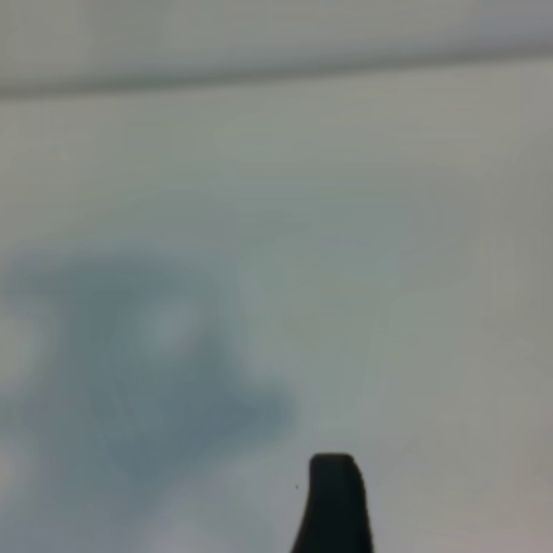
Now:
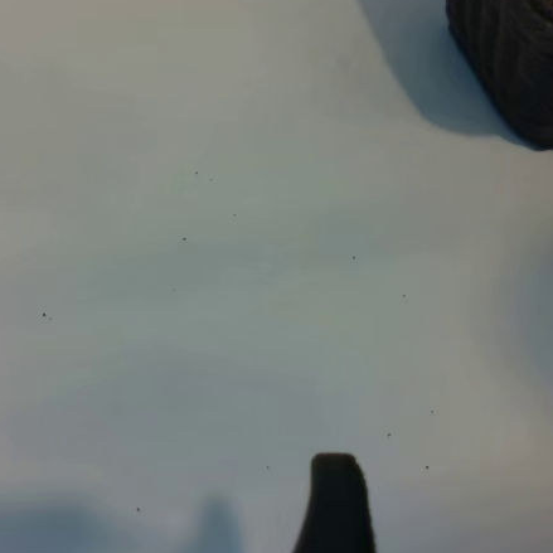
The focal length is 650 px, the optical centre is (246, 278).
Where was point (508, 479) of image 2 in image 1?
out of view
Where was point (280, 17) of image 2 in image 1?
[501, 183]
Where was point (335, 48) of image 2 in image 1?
[552, 231]
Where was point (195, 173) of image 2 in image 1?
[395, 357]
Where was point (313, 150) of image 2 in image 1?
[510, 352]
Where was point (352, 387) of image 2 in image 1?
out of view
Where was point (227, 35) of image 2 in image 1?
[444, 201]
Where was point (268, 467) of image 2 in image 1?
out of view
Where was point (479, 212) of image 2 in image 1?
out of view
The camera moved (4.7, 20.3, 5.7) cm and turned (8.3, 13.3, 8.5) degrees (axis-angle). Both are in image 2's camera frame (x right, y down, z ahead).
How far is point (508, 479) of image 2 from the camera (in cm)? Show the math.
In image 1: out of view, so can't triangulate
Depth ≈ 34.7 cm
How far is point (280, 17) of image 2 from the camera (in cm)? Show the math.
In image 1: (501, 183)
Lens distortion: small
Without the rotation = (501, 183) rotated by (-8.3, -13.3, -8.5) degrees = (328, 257)
Shift in y = 257 - 17 = 240 px
Pixels from centre = 257 - 278 = -21 px
Depth = (focal length * move down - pixels from centre * move ahead) / shift = (650 * 20.3 - (-21) * 5.7) / 240 = (13195 - (-119.7)) / 240 = 13314.7 / 240 = 55.5 cm
